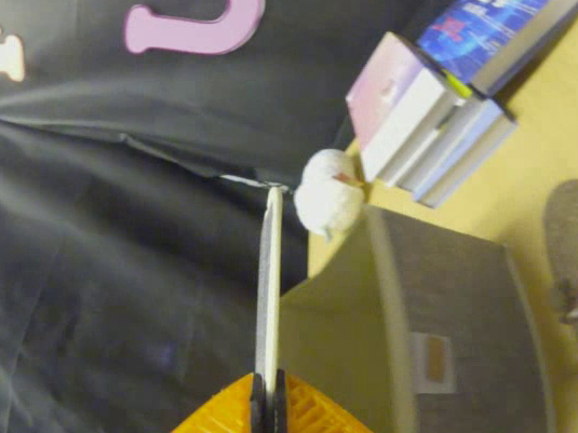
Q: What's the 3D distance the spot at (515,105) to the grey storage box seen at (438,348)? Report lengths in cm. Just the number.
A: 32.8
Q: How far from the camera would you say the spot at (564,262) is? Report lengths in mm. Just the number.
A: 226
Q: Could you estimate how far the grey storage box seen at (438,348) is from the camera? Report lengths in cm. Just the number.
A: 17.5
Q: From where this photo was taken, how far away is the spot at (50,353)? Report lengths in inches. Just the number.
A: 22.6
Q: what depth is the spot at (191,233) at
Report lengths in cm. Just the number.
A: 87.1
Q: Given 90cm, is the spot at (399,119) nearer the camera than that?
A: yes
